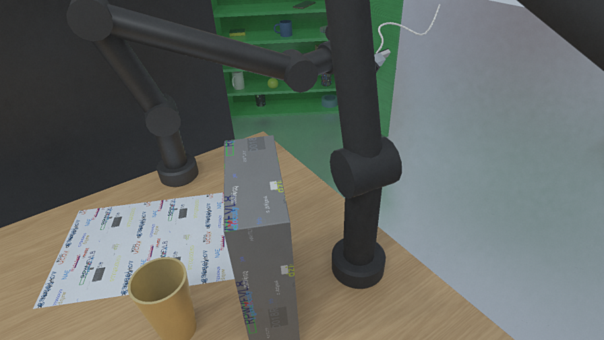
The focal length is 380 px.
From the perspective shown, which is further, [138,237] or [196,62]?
[196,62]

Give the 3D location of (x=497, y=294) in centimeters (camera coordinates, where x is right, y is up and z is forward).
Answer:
(71.5, -45.4, 138.5)

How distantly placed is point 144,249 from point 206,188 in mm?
171

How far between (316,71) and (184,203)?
34.8cm

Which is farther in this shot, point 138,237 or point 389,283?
point 138,237

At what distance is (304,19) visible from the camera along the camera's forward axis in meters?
2.36

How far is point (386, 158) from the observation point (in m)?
0.44

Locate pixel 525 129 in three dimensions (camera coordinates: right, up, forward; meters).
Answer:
(1.340, 0.245, 2.276)

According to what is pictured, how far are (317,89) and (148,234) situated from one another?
75.08 inches

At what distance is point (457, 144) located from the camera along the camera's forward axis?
2173 millimetres

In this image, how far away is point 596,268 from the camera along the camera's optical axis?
57.47 inches

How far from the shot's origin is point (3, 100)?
78.5 cm

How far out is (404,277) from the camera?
56.5cm

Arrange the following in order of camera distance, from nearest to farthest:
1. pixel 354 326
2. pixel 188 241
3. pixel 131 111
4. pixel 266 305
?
pixel 266 305 → pixel 354 326 → pixel 188 241 → pixel 131 111

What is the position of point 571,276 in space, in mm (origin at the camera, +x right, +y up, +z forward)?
(1020, -401, 1435)

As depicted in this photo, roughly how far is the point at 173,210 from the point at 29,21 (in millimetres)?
474

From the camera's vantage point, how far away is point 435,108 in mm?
2529

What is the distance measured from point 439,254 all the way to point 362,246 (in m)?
1.16

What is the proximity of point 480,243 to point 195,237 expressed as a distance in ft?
4.36

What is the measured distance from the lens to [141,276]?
465 millimetres

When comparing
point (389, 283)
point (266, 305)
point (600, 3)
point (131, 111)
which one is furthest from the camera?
point (131, 111)

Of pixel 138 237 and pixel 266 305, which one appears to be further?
pixel 138 237

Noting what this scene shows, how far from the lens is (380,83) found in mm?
2137
